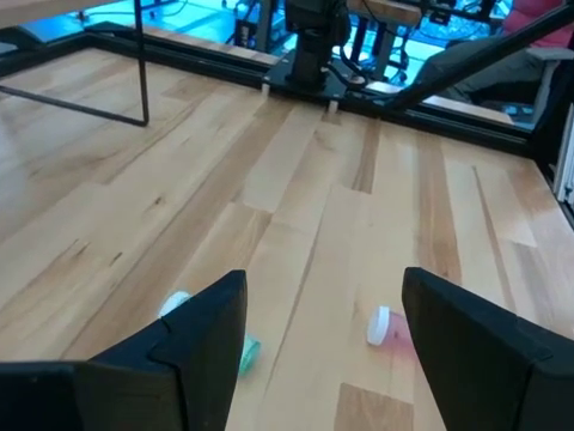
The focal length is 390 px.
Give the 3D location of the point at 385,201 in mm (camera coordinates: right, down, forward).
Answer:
(105, -15, 414)

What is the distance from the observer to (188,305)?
0.080 metres

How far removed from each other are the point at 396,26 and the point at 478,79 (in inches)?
18.39

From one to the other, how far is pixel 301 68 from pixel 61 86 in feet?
1.082

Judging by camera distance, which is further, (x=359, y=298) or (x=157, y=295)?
(x=359, y=298)

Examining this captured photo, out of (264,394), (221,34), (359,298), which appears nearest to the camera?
(264,394)

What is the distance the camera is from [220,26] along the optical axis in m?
3.266

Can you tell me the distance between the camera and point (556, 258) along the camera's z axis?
38.2 centimetres

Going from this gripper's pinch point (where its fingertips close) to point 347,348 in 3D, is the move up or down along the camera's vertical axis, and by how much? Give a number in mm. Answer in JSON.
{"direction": "down", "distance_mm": 70}

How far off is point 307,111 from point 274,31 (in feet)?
5.018

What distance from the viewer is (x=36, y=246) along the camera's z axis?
28.8 cm

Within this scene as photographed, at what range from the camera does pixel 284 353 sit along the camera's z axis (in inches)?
9.88

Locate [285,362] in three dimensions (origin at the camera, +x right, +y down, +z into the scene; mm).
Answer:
(-1, 94, 246)

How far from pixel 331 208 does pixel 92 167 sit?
0.238 meters

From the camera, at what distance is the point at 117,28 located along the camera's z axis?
67.7 cm

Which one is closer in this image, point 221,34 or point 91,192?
point 91,192

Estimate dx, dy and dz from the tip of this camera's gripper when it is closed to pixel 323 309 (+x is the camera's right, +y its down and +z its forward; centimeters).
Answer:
(1.6, 4.9, 17.6)

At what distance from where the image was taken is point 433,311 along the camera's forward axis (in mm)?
88

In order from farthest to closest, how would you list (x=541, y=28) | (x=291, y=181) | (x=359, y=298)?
1. (x=541, y=28)
2. (x=291, y=181)
3. (x=359, y=298)

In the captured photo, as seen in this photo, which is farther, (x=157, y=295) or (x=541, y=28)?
(x=541, y=28)

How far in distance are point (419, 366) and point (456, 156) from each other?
361 mm

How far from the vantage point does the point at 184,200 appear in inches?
14.19

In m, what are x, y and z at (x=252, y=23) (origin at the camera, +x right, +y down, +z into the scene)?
(-0.212, -1.189, 2.404)

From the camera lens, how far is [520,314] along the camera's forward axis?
0.313 metres

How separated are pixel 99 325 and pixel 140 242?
80 millimetres

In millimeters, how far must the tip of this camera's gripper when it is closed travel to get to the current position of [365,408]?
159

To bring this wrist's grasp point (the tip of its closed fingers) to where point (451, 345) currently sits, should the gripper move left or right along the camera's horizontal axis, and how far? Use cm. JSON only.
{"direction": "right", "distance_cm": 2.4}
